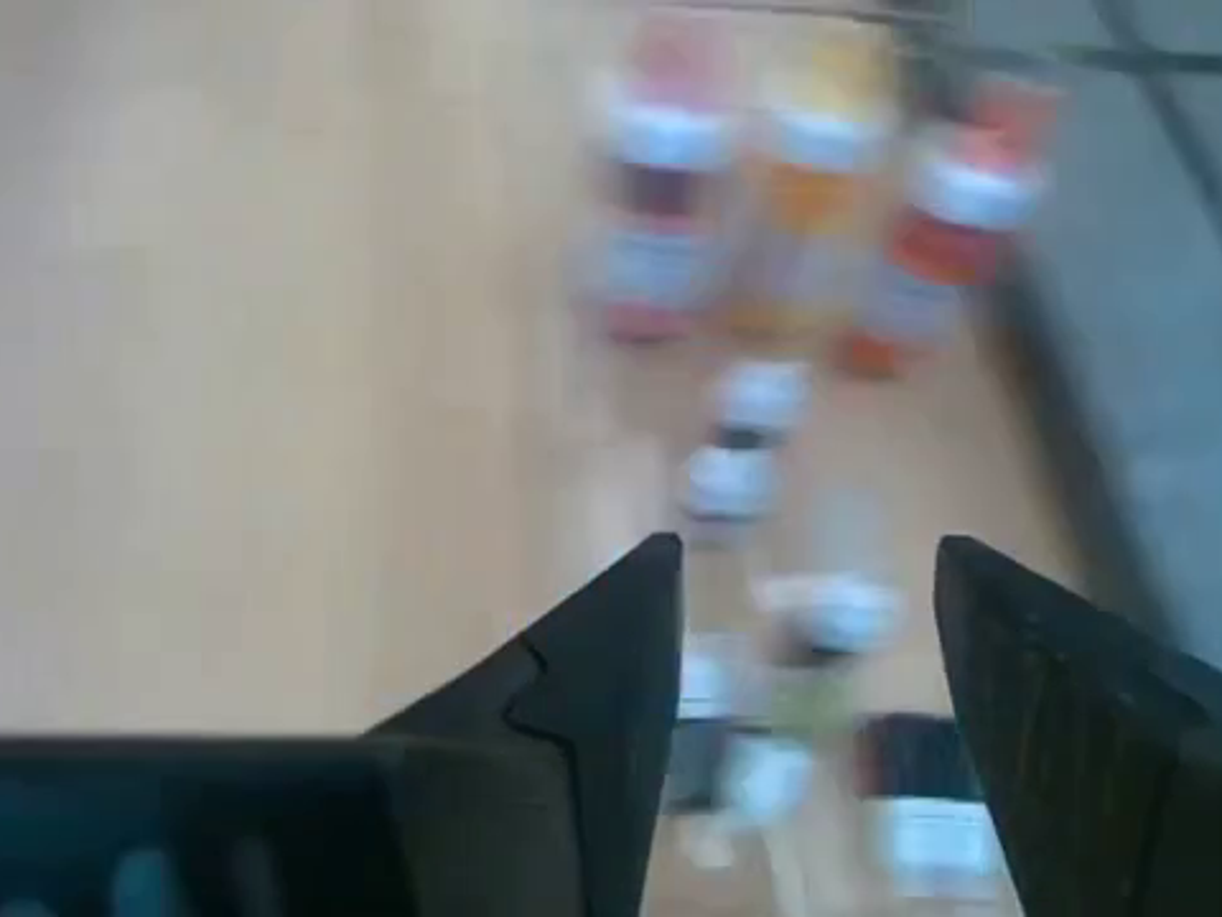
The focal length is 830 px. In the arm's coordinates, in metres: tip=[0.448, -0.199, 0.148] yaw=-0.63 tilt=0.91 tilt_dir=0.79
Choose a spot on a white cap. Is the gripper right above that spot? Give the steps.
White cap: at (762, 393)
Spot straight below the gripper: (673, 770)
Gap right in the image ~ 0.018 m
Gap up in the image ~ 0.100 m
Image right, in the arm's axes = (cos(yaw), sin(yaw)) = (cos(-0.63), sin(-0.63)) = (0.808, -0.589)
Image up, in the arm's axes = (-sin(yaw), cos(yaw)) = (0.589, 0.808)
Move = gap right * image right + gap up * image up = 0.018 * (0.808, -0.589) + 0.100 * (0.589, 0.808) = (0.073, 0.070) m
Goal = tip + move = (0.448, -0.199) + (0.073, 0.070) = (0.521, -0.129) m
Length of the move = sqrt(0.073**2 + 0.070**2) = 0.101 m
Lined up (within 0.02 m)? 0.101 >= 0.02, so no
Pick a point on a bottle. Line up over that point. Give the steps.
Bottle: at (976, 174)
Spot straight below the gripper: (673, 770)
Gap right in the image ~ 0.072 m
Gap up in the image ~ 0.154 m
Image right, in the arm's axes = (cos(yaw), sin(yaw)) = (cos(-0.63), sin(-0.63)) = (0.808, -0.589)
Image up, in the arm's axes = (-sin(yaw), cos(yaw)) = (0.589, 0.808)
Move = gap right * image right + gap up * image up = 0.072 * (0.808, -0.589) + 0.154 * (0.589, 0.808) = (0.149, 0.082) m
Goal = tip + move = (0.448, -0.199) + (0.149, 0.082) = (0.597, -0.117) m
Length of the move = sqrt(0.149**2 + 0.082**2) = 0.170 m
Already lined up (within 0.02 m)? 0.170 >= 0.02, so no
